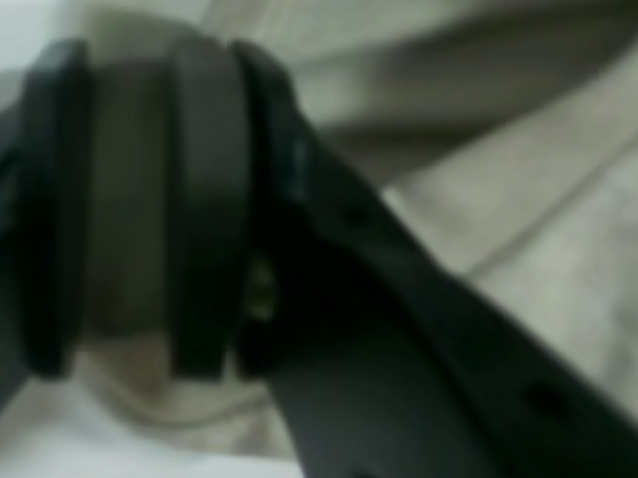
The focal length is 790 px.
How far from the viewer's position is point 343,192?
88mm

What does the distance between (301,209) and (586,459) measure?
35 mm

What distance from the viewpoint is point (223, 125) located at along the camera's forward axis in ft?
0.283

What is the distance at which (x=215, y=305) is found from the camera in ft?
0.291

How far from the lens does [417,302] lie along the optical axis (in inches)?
2.95

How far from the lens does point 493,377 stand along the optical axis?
6.9 cm

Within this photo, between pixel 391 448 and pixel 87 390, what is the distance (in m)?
0.057

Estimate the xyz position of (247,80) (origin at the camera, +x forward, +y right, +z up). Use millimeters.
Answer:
(92, -8, 19)

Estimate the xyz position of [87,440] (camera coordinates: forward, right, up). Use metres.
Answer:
(0.122, -0.036, -0.031)

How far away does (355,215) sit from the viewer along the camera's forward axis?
0.086 meters

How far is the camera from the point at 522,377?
0.070 m

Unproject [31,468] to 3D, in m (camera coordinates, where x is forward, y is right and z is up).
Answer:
(0.120, -0.044, -0.035)

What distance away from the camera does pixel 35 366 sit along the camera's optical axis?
0.314ft

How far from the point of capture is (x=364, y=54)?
0.117m
